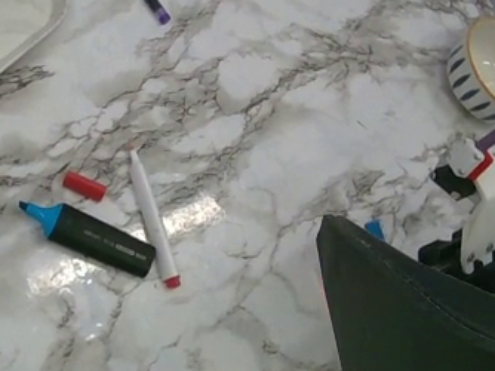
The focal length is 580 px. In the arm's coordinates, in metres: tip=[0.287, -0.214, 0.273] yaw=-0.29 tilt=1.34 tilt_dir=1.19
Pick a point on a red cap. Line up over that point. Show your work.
Red cap: pixel (74, 180)
Where the gripper would land: (20, 350)
Offset right in the picture ≈ 0.023 m
Offset up in the picture ≈ 0.114 m
Picture right, in the arm's axes = (cos(yaw), sin(yaw)) = (cos(-0.29), sin(-0.29)) = (0.958, -0.286)
Picture up, in the arm's axes = (-sin(yaw), cos(yaw)) = (0.286, 0.958)
Move = offset right × picture right + offset up × picture up = 0.023 × (0.958, -0.286) + 0.114 × (0.286, 0.958) = (0.055, 0.103) m
New position = tip + move = (0.287, -0.214) + (0.055, 0.103) = (0.342, -0.111) m
Length of the move = √(0.055² + 0.103²) = 0.117 m
Already lined up (within 0.02 m)? 0.117 ≥ 0.02, so no
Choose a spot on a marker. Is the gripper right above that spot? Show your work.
Marker: pixel (156, 232)
Where the gripper would land: (20, 350)
Offset right in the picture ≈ 0.086 m
Offset up in the picture ≈ 0.084 m
Picture right, in the arm's axes = (cos(yaw), sin(yaw)) = (cos(-0.29), sin(-0.29)) = (0.958, -0.286)
Picture up, in the arm's axes = (-sin(yaw), cos(yaw)) = (0.286, 0.958)
Move = offset right × picture right + offset up × picture up = 0.086 × (0.958, -0.286) + 0.084 × (0.286, 0.958) = (0.106, 0.056) m
New position = tip + move = (0.287, -0.214) + (0.106, 0.056) = (0.393, -0.158) m
Length of the move = √(0.106² + 0.056²) = 0.120 m
Lined up (within 0.02 m)? 0.120 ≥ 0.02, so no
